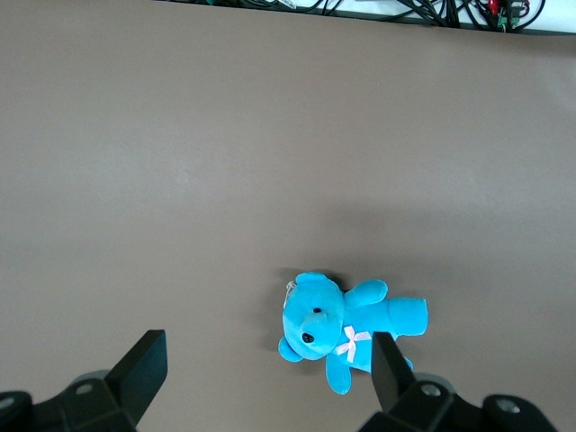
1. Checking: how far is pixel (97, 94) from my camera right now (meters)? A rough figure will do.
0.56 m
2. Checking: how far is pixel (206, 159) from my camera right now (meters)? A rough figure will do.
0.56 m
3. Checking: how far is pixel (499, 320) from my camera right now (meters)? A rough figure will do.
0.58 m
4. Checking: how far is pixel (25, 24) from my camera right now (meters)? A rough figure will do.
0.55 m
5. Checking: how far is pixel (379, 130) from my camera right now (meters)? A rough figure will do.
0.56 m
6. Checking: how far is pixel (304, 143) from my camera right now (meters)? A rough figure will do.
0.56 m
